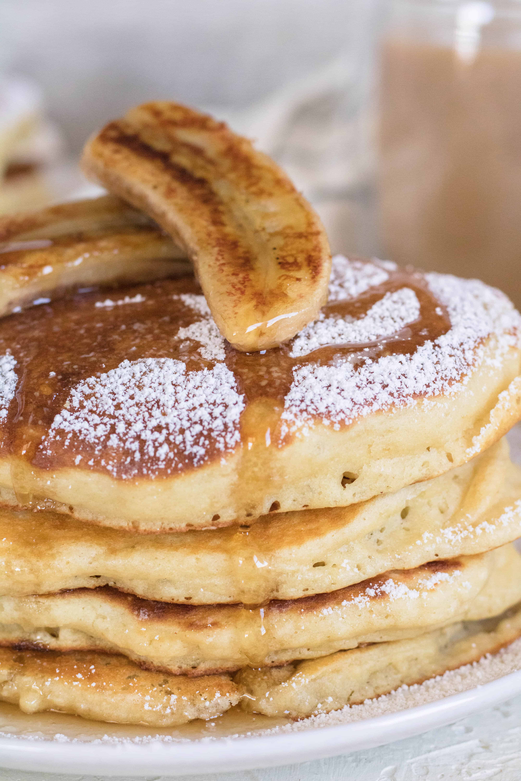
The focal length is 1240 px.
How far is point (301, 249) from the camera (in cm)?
28.8
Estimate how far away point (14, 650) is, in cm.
28.3
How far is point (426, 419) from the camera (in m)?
0.272
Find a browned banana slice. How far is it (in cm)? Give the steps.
Location: (221, 217)
Edges: (127, 114), (312, 318)
Size in the image = sqrt((312 - 127)^2 + (318 - 114)^2) = 275 px
Actual size: about 6.7 cm
Distance from the camera = focal length * actual size / size in the image = 1240 * 6.7 / 275 = 30.2 cm
